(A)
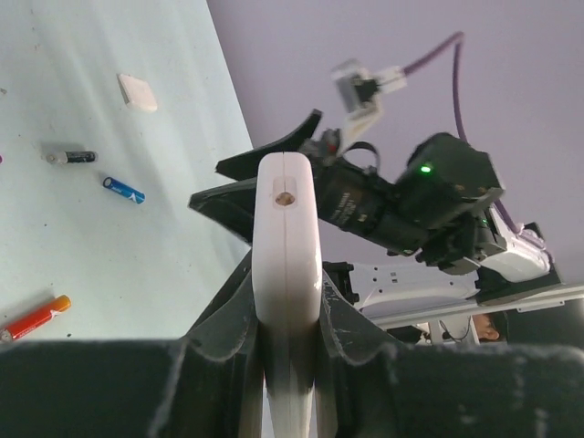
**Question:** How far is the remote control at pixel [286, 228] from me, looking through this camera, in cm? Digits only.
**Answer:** 9.5

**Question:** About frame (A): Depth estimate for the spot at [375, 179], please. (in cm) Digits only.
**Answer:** 30.6

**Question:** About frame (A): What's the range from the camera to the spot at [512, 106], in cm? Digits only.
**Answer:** 69.7

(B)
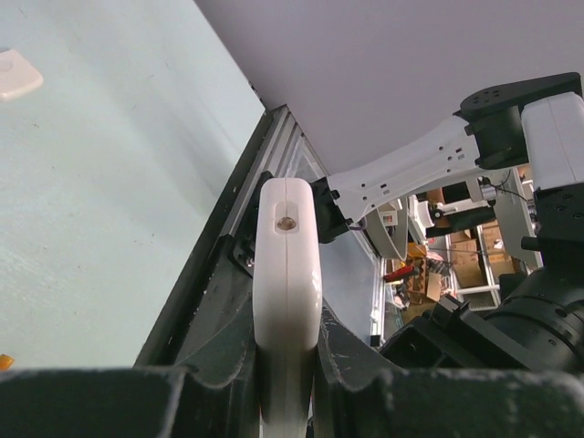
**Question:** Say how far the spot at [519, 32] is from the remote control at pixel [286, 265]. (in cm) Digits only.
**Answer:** 67.6

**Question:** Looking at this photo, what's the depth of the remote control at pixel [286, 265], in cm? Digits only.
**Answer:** 8.7

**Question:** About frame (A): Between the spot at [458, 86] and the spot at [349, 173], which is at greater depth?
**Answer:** spot at [458, 86]

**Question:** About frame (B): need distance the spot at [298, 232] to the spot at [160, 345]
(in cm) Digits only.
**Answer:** 4.6

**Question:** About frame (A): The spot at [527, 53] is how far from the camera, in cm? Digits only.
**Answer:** 66.2

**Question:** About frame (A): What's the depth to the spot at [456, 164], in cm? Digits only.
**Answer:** 26.6

